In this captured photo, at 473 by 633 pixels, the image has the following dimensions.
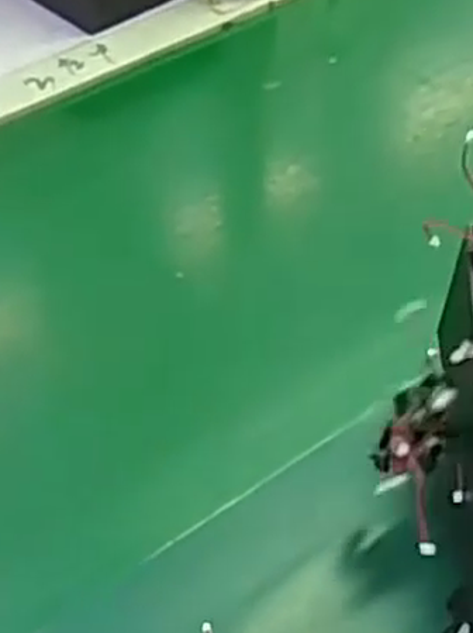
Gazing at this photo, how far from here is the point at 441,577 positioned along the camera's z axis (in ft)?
1.606

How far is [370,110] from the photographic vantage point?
3.711 feet

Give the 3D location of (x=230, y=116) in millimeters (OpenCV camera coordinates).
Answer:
(-9, -198, 996)

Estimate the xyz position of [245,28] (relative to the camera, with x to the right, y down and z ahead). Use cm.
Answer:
(0.6, -26.1, 92.4)

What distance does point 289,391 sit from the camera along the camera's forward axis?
116.8cm

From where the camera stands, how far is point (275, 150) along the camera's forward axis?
1.035 meters

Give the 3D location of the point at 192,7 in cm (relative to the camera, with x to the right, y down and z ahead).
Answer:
(-4.2, -27.4, 89.8)

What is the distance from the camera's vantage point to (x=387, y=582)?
49.0 centimetres

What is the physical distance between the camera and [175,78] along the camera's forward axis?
0.949 m

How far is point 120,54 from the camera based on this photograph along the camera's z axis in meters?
0.858

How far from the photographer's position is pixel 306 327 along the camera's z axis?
1.160 meters

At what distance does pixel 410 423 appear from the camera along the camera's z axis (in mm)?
454
